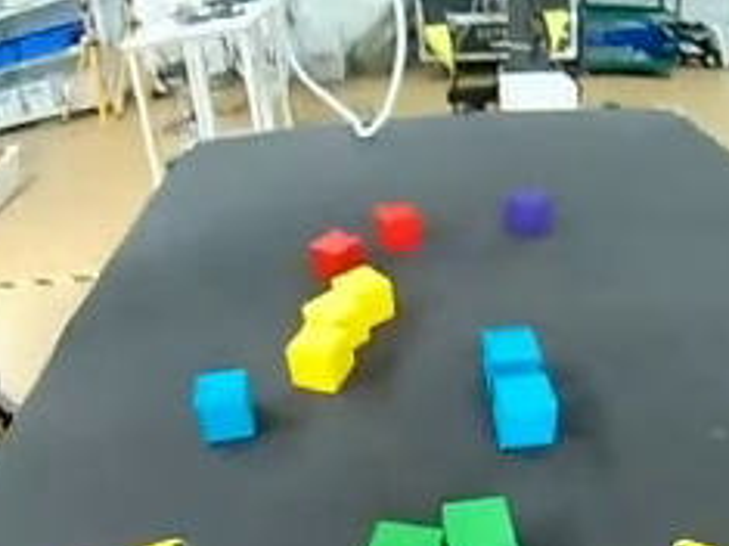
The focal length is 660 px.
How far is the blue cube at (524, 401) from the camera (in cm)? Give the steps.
Real size ≈ 4.3 cm
Opposite edges: (521, 372), (529, 449)
Size in the image = √((529 - 521)² + (449 - 372)²) = 77 px
Distance = focal length · real size / size in the image = 660 · 4.3 / 77 = 36.9 cm
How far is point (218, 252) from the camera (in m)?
0.57
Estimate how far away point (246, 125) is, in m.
3.31
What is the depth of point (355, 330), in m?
0.43
